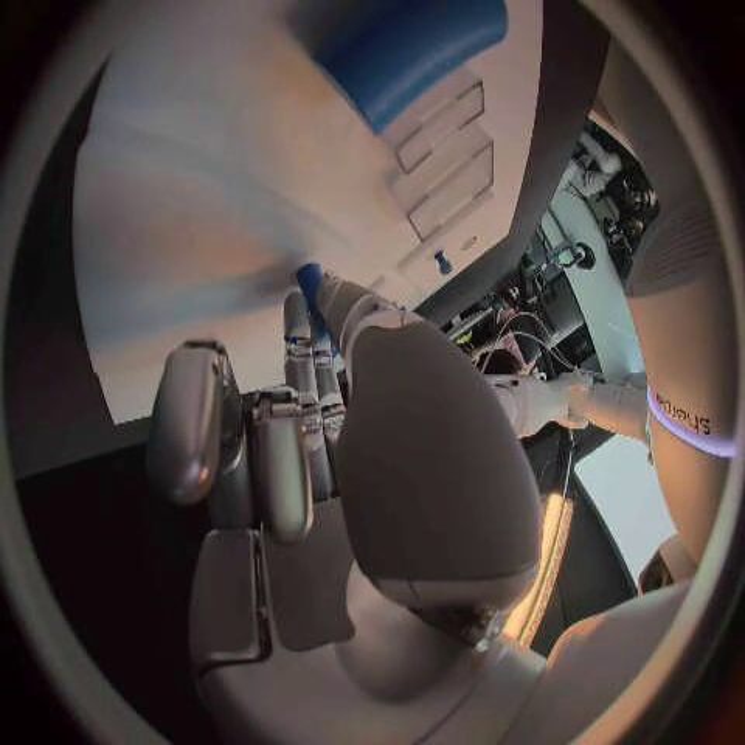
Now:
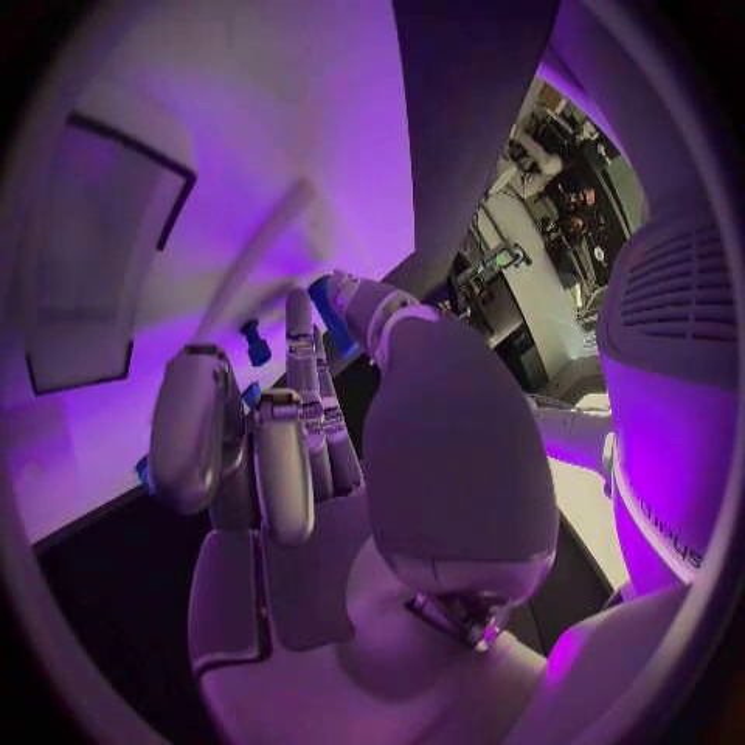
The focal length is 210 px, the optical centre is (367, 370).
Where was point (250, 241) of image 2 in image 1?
[463, 210]
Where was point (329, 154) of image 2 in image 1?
[497, 182]
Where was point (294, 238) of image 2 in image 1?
[475, 215]
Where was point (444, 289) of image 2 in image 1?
[516, 276]
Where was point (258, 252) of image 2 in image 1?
[464, 216]
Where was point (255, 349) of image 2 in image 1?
[444, 268]
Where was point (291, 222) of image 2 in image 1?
[478, 207]
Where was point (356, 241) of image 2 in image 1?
[488, 223]
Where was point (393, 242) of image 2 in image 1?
[500, 228]
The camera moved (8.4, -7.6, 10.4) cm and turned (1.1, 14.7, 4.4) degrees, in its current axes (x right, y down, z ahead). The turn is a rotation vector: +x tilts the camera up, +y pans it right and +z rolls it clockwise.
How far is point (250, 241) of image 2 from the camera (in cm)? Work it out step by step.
Same point in image 1: (463, 210)
Lens distortion: too large to triangulate
Estimated depth ≈ 7.3 cm
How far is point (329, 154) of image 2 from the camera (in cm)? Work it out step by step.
Same point in image 1: (497, 182)
Lens distortion: too large to triangulate
Estimated depth ≈ 6.5 cm
